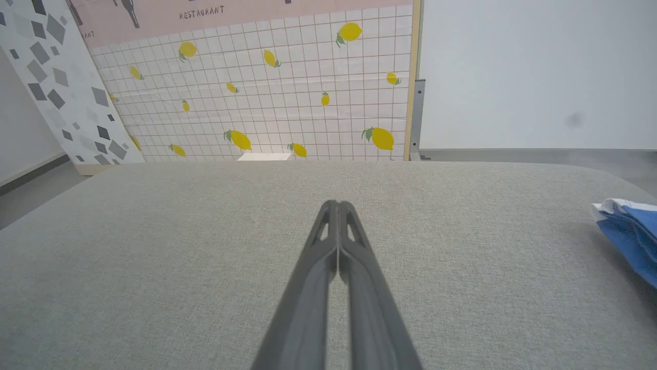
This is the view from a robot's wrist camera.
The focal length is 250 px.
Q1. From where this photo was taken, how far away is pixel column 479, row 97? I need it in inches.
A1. 38.4 in.

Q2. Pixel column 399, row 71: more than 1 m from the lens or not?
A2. No.

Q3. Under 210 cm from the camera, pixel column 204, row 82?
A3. Yes.

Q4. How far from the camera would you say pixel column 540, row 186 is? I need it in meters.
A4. 0.357 m.

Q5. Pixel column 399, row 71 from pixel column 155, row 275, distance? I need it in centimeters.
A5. 81.7 cm.

